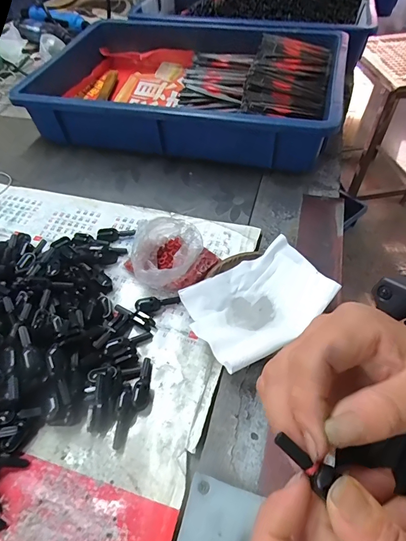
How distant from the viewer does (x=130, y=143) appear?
0.496 meters

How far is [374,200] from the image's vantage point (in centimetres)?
132.1

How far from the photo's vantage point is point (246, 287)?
345mm

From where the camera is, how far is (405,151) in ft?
5.016

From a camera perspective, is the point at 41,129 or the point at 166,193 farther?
the point at 41,129

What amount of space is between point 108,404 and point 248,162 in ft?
1.093

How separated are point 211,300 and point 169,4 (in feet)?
2.677

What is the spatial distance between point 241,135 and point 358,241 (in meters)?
0.934

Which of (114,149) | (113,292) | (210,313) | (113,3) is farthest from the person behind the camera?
(113,3)

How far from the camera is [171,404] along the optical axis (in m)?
0.290

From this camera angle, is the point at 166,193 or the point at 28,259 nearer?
the point at 28,259

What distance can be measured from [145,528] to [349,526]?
0.159 m

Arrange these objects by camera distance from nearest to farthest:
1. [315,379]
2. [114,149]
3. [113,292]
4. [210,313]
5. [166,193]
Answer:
[315,379]
[210,313]
[113,292]
[166,193]
[114,149]

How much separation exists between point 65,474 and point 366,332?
0.236 m

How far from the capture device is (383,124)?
1.079 metres

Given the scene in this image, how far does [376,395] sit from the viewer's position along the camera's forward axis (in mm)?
160

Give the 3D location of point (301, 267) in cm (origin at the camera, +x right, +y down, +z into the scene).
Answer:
(9.4, -0.3, 34.0)

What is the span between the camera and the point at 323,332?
17.5 cm

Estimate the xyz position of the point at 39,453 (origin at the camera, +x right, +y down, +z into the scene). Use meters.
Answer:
(-0.126, 0.141, 0.276)

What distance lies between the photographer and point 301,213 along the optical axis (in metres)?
0.417

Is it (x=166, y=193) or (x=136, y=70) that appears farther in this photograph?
(x=136, y=70)

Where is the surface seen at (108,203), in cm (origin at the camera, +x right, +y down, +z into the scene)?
(-11.9, -8.5, 44.6)

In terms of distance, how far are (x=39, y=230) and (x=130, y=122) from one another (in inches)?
7.04
